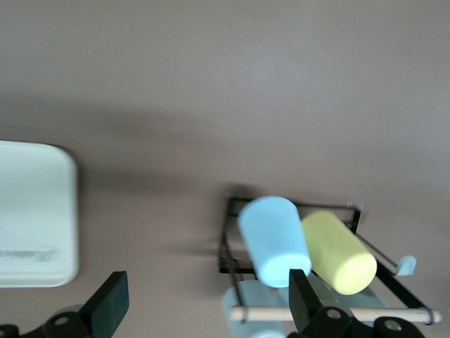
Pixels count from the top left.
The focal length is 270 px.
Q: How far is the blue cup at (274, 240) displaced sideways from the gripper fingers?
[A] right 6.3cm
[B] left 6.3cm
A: A
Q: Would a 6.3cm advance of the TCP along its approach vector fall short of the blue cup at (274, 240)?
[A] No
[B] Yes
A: B
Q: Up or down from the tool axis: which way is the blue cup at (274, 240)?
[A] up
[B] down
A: B
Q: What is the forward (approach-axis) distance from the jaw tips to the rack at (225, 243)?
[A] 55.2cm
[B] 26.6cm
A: B
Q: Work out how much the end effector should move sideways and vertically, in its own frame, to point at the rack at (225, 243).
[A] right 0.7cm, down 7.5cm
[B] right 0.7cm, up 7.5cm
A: A
